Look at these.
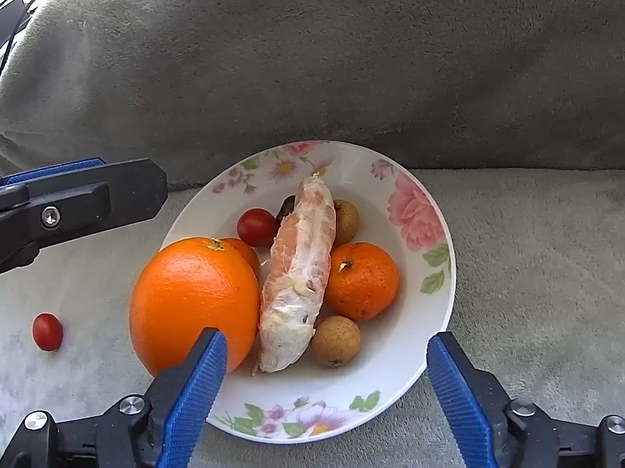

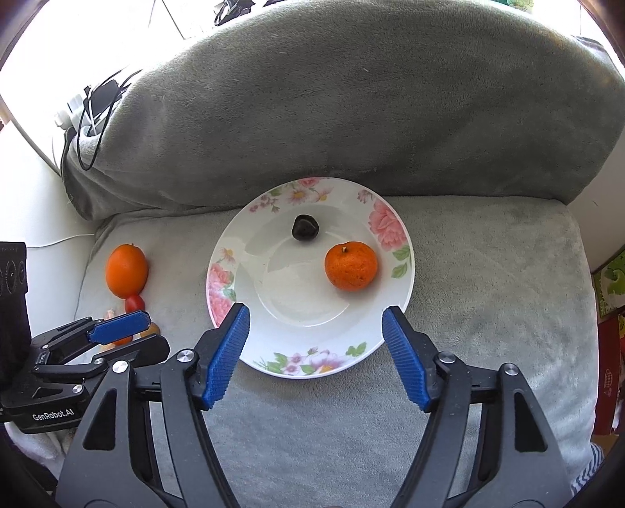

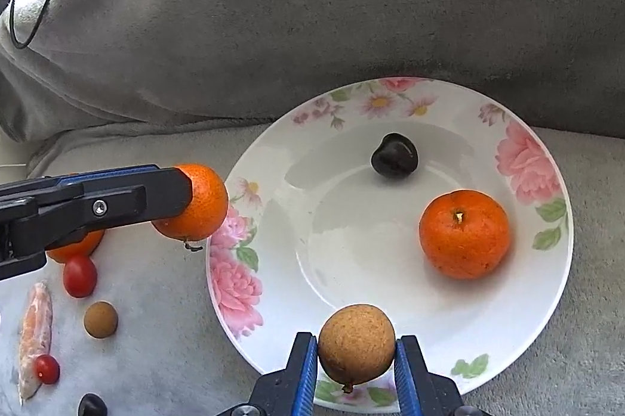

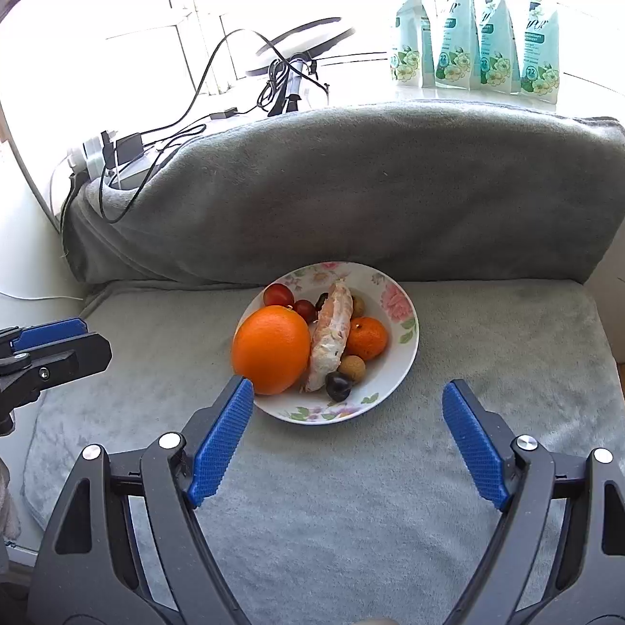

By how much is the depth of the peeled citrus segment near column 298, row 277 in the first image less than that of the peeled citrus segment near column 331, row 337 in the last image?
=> 85 millimetres
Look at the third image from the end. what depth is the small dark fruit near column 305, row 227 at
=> approx. 216 millimetres
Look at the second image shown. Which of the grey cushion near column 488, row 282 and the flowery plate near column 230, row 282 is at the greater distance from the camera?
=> the flowery plate
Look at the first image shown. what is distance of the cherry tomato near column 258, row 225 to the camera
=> approx. 214 millimetres
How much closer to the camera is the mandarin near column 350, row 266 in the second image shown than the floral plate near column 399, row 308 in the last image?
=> 108 millimetres
